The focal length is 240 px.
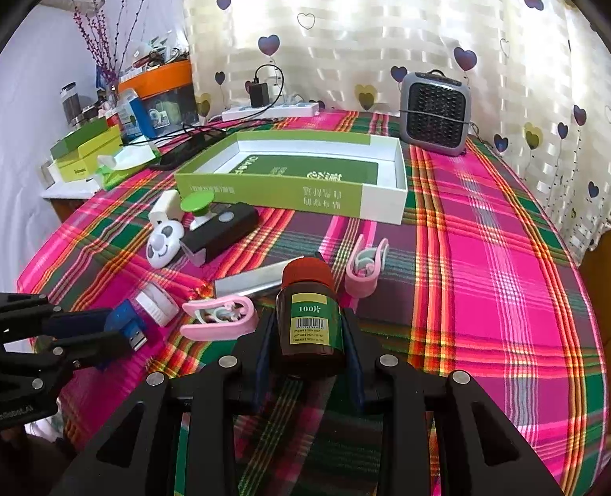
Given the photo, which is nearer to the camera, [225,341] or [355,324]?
[355,324]

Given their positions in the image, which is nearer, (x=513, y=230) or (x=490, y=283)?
(x=490, y=283)

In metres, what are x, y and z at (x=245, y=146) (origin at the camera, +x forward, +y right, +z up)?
(0.347, -0.092, 0.156)

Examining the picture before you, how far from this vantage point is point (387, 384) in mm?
68

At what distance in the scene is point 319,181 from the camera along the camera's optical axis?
196 millimetres

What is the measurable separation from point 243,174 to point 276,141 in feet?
0.483

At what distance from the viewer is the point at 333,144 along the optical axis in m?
0.309

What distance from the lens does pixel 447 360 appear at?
0.370ft

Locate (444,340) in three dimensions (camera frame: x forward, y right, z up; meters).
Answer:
(0.123, 0.084, -0.056)

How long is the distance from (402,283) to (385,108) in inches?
22.17

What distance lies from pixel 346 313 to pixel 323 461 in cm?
7.4

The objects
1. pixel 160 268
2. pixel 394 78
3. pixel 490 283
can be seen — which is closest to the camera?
pixel 490 283

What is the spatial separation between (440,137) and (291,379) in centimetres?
38.5

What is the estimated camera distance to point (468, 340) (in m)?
0.119

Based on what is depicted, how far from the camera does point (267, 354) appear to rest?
0.086m

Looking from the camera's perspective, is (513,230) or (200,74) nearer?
(513,230)

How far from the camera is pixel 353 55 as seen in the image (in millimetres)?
461

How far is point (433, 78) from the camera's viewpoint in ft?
0.881

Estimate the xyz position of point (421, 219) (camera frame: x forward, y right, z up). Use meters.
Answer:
(0.208, 0.107, 0.027)

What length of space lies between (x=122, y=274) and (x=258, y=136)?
0.862ft

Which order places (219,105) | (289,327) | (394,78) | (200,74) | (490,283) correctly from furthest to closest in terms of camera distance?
(219,105) > (200,74) > (394,78) > (490,283) > (289,327)

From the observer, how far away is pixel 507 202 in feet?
0.762

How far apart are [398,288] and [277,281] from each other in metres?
0.082
